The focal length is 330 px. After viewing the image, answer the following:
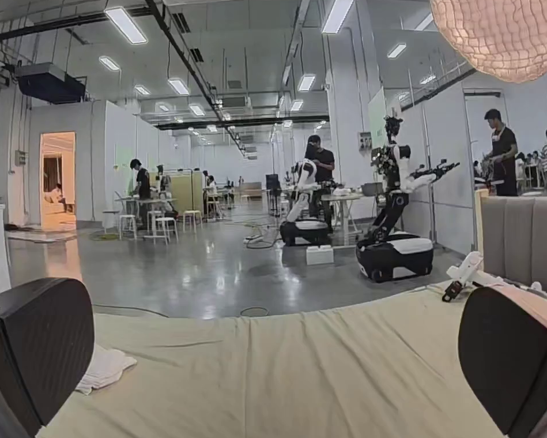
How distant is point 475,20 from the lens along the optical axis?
1162mm

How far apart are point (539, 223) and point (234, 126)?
7.072 meters

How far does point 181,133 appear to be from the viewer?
7341mm

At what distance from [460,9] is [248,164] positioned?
6.711 meters

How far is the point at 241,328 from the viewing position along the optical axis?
1162 millimetres

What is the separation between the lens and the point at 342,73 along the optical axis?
6.232 metres

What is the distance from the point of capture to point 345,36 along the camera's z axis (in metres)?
6.127

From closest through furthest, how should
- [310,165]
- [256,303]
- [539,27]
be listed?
[539,27] < [256,303] < [310,165]

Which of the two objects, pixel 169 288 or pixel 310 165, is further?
pixel 310 165

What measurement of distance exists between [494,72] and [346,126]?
5.181 meters

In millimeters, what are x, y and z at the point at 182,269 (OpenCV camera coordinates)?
(-1100, 653, 3939)

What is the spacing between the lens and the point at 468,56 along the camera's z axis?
1.331 meters

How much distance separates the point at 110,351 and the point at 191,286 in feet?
8.108

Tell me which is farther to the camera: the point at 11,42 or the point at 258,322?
the point at 11,42

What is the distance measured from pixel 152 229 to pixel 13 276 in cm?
323.4

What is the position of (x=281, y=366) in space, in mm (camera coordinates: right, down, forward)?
(20, 421, 882)

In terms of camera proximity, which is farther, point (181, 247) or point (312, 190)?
point (181, 247)

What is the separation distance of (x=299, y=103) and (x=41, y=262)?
6526 mm

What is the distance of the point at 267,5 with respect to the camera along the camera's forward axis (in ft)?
20.641

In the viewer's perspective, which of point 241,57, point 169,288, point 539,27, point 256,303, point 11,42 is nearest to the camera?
point 539,27

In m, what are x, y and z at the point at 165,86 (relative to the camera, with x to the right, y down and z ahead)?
(-2.748, -3.171, 7.361)

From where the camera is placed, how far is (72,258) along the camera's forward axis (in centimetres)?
423.9

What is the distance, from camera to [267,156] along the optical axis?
25.615ft
